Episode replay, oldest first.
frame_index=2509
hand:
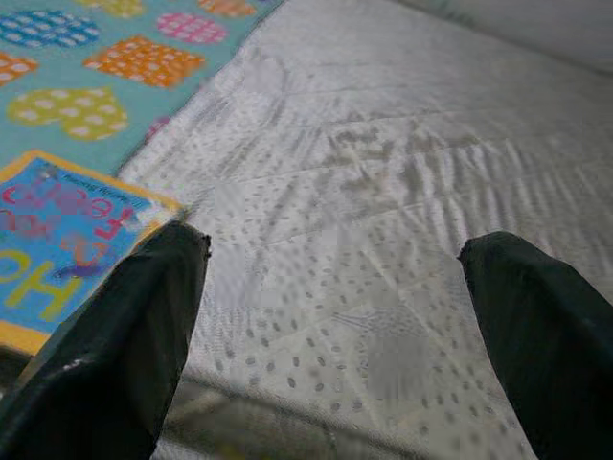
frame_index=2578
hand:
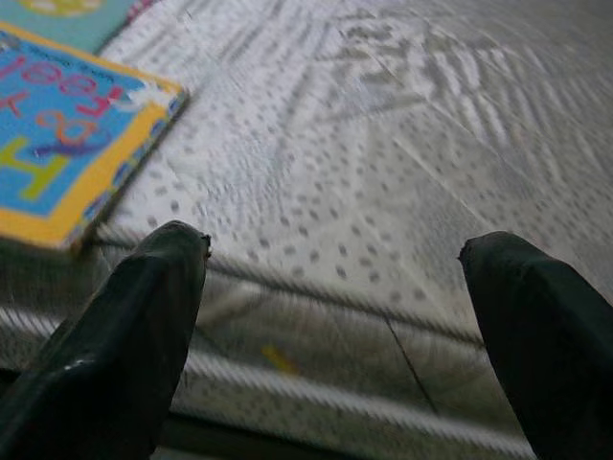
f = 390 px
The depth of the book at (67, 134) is 25 cm.
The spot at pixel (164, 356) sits 7 cm from the camera.
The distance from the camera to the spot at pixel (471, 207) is 32 cm.
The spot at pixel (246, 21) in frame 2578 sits 44 cm from the camera.
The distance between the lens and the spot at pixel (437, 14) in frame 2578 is 63 cm.
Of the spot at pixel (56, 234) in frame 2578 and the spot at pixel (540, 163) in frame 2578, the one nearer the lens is the spot at pixel (56, 234) in frame 2578.
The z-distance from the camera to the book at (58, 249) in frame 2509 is 32 cm.
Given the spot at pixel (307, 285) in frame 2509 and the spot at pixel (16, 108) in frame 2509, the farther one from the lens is the spot at pixel (16, 108) in frame 2509.
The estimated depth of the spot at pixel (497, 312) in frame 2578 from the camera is 9 cm.
